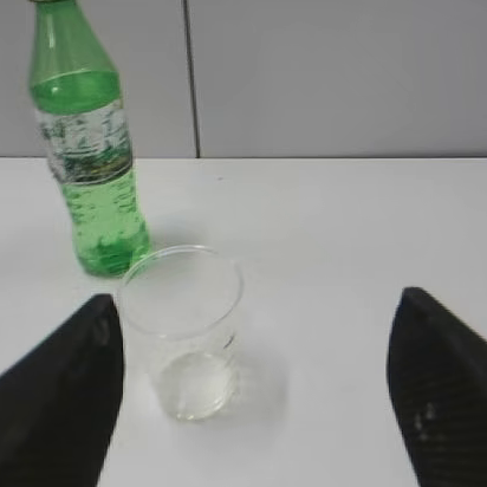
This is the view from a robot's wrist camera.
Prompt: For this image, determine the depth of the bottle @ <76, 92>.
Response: 368 mm from the camera.

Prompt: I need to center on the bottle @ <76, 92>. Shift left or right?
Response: Left, that's it.

